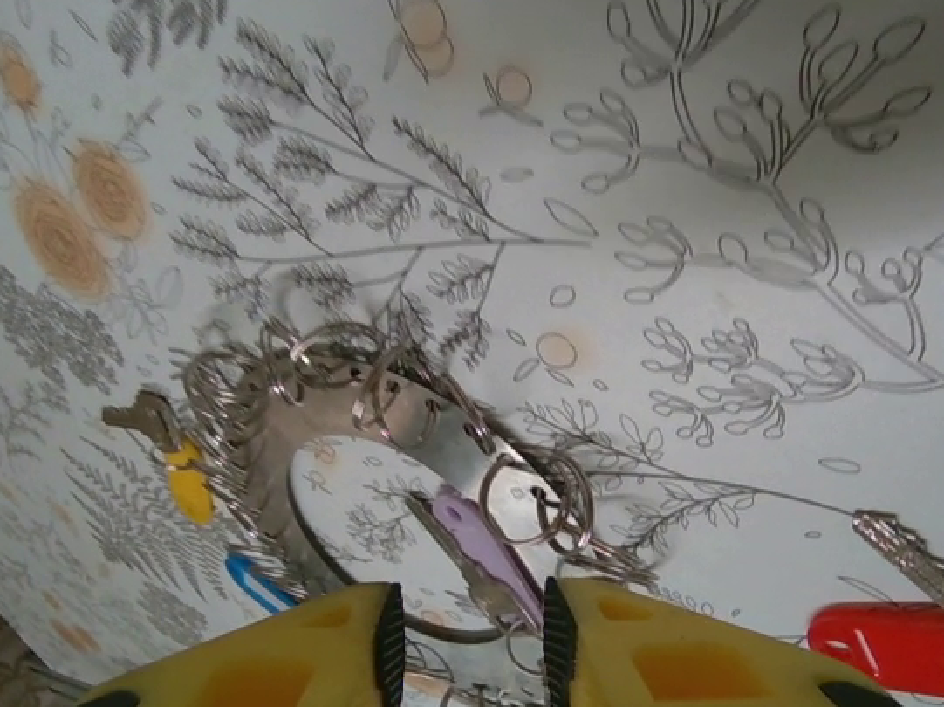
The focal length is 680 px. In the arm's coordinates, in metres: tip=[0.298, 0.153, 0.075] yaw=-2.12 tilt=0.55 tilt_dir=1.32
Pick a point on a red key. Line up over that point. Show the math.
Red key: at (923, 646)
Spot straight below the gripper: (628, 367)
Error right in the picture ~ 0.068 m
Error up in the picture ~ -0.046 m
Picture right, in the arm's axes = (cos(yaw), sin(yaw)) = (cos(-2.12), sin(-2.12)) = (-0.522, -0.853)
Picture up, in the arm's axes = (-sin(yaw), cos(yaw)) = (0.853, -0.522)
Move = error right * picture right + error up * picture up = 0.068 * (-0.522, -0.853) + (-0.046) * (0.853, -0.522) = (-0.075, -0.034) m
Target = tip + move = (0.298, 0.153) + (-0.075, -0.034) = (0.223, 0.119) m
Distance to move = sqrt((-0.075)**2 + (-0.034)**2) = 0.082 m
Lined up already (within 0.02 m)? 0.082 >= 0.02, so no
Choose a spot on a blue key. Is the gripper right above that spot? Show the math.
Blue key: at (260, 580)
Spot straight below the gripper: (628, 367)
Error right in the picture ~ -0.135 m
Error up in the picture ~ -0.151 m
Picture right, in the arm's axes = (cos(yaw), sin(yaw)) = (cos(-2.12), sin(-2.12)) = (-0.522, -0.853)
Picture up, in the arm's axes = (-sin(yaw), cos(yaw)) = (0.853, -0.522)
Move = error right * picture right + error up * picture up = -0.135 * (-0.522, -0.853) + (-0.151) * (0.853, -0.522) = (-0.058, 0.194) m
Target = tip + move = (0.298, 0.153) + (-0.058, 0.194) = (0.240, 0.347) m
Distance to move = sqrt((-0.058)**2 + 0.194**2) = 0.202 m
Lined up (within 0.02 m)? 0.202 >= 0.02, so no
